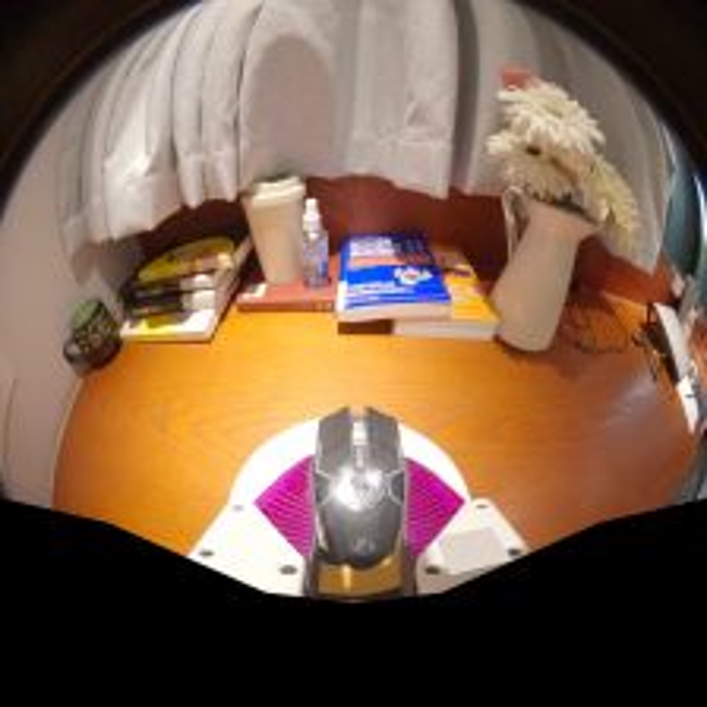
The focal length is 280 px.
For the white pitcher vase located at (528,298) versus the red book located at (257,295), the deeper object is the red book.
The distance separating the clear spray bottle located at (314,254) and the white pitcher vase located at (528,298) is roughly 11.8 in.
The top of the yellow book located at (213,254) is 3.8 in above the table.
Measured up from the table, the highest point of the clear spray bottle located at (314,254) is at 6.2 in.
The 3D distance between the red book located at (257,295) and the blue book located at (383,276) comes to 7.6 in.
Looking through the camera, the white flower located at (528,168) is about 7.2 in away.
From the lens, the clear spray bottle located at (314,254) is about 14.0 in away.
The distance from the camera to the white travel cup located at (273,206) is 12.4 in.
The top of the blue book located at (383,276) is 2.4 in above the table.
